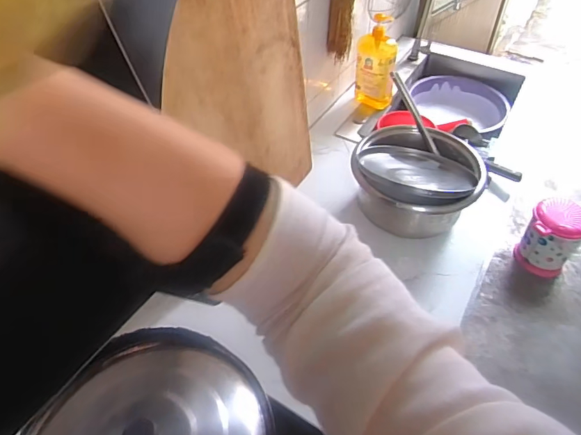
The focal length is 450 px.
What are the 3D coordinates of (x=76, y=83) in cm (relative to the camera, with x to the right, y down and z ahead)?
(-10.2, -6.5, 21.4)

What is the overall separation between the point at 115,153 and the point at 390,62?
1221 mm

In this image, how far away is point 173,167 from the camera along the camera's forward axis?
23.5cm

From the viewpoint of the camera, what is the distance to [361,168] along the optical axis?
1.03 m

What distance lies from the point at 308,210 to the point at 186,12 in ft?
1.83

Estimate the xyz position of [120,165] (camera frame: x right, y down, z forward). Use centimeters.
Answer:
(-8.5, -2.7, 22.7)

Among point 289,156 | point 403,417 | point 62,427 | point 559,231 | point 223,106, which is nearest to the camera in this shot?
point 403,417

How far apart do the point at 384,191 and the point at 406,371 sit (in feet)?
2.75

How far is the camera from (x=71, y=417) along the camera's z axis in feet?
2.06

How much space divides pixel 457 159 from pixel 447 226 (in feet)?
0.55

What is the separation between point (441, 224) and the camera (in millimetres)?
1038

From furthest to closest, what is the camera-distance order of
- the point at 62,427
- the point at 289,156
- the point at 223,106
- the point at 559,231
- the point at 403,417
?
the point at 559,231
the point at 289,156
the point at 223,106
the point at 62,427
the point at 403,417

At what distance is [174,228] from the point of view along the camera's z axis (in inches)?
9.48

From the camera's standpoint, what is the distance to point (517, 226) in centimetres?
221.4

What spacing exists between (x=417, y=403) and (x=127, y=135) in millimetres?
189

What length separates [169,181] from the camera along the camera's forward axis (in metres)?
0.23

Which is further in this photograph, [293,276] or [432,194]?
[432,194]

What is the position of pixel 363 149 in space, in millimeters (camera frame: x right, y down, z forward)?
(180, -169, 1096)

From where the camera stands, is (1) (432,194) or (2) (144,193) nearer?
(2) (144,193)

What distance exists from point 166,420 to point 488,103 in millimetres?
1502

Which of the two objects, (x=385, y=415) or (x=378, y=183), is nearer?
(x=385, y=415)

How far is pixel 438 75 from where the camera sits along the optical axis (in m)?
1.80

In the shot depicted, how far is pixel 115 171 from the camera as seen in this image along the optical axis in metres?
0.23
